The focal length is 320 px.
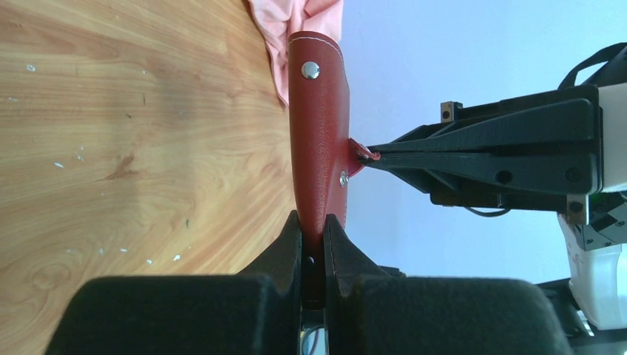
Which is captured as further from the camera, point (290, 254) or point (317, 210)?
point (317, 210)

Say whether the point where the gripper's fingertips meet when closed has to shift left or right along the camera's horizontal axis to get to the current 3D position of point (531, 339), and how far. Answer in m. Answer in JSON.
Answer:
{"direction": "right", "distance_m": 0.021}

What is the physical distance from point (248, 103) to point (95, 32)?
0.200 meters

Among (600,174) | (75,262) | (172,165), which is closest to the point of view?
(75,262)

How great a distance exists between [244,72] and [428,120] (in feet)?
1.474

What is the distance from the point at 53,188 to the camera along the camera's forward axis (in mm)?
134

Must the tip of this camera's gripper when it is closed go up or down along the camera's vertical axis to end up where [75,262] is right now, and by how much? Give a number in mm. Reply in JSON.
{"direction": "down", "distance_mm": 18}

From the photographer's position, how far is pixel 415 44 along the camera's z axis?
2.118ft

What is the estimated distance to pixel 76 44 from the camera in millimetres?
150

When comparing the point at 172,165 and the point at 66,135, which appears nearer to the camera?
the point at 66,135

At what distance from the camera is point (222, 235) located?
0.276 m

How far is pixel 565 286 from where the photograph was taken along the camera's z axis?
1.388 ft

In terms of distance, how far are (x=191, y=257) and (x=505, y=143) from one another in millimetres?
218

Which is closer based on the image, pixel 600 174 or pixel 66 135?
pixel 66 135

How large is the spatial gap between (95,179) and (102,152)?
0.047 feet

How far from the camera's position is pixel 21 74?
0.126 meters

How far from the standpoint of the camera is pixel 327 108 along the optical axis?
0.125m

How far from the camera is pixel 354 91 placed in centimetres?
68.6

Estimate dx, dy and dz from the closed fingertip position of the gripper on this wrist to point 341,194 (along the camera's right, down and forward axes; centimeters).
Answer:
(1.1, -1.2, 0.1)

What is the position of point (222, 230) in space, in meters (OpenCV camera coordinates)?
(-0.084, 0.043, 0.276)

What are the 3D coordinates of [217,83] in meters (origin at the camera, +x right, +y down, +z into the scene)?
(-0.093, -0.088, 0.289)

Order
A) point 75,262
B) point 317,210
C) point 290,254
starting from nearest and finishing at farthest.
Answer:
1. point 290,254
2. point 317,210
3. point 75,262

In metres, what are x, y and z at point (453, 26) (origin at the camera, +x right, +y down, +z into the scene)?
(0.266, -0.306, 0.627)

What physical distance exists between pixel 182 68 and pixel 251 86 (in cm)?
13.6

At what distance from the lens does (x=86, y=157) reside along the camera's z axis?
0.151 meters

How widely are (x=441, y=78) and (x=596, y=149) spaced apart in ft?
1.735

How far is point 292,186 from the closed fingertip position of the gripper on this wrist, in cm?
36.6
